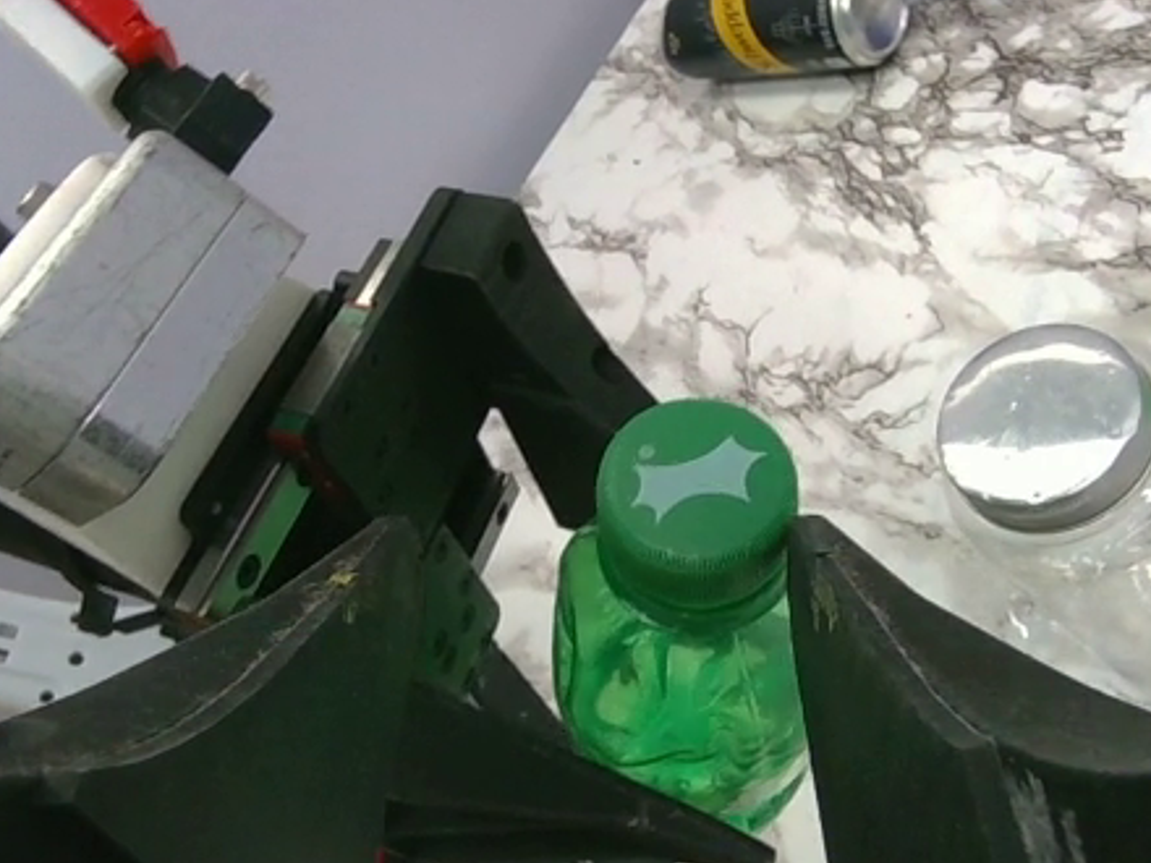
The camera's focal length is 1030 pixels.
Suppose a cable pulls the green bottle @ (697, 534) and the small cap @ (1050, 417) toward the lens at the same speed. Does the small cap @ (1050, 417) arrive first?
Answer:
No.
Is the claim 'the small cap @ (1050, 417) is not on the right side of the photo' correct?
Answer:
No.
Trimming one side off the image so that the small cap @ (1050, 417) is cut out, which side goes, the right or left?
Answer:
Right.
